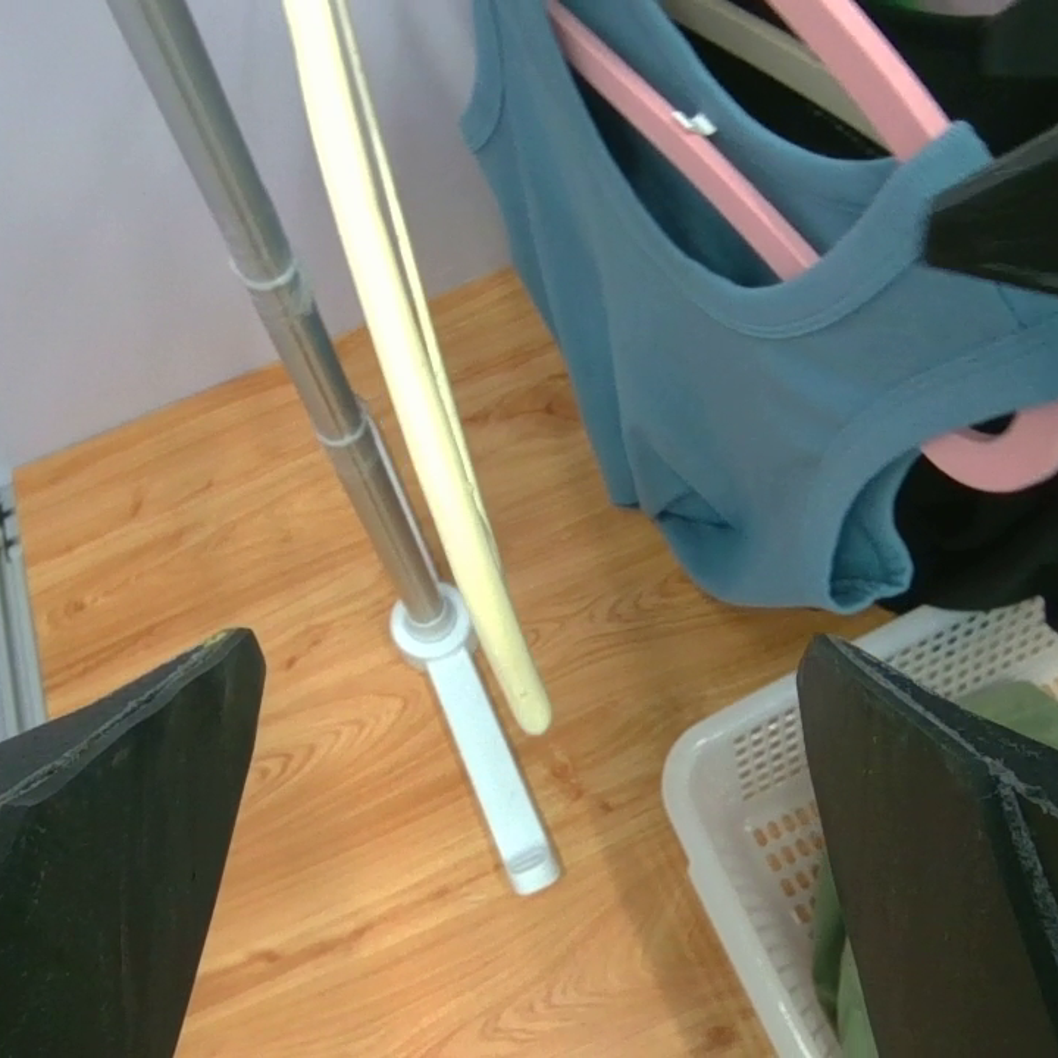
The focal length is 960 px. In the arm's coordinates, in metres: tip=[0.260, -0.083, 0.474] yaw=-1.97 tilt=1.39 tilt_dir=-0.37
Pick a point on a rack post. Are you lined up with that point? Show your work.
Rack post: at (315, 375)
Going straight down, the gripper lands at: (657, 963)
Error right in the picture ≈ -0.118 m
Error up in the picture ≈ 0.194 m
Picture right, in the arm's axes = (cos(yaw), sin(yaw)) = (cos(-1.97), sin(-1.97)) = (-0.389, -0.921)
Picture up, in the arm's axes = (-sin(yaw), cos(yaw)) = (0.921, -0.389)
Move = error right × picture right + error up × picture up = -0.118 × (-0.389, -0.921) + 0.194 × (0.921, -0.389) = (0.225, 0.033) m
Goal = tip + move = (0.260, -0.083) + (0.225, 0.033) = (0.485, -0.050) m
Distance to move = √(0.225² + 0.033²) = 0.227 m
Lined up (within 0.02 m)? 0.227 ≥ 0.02, so no
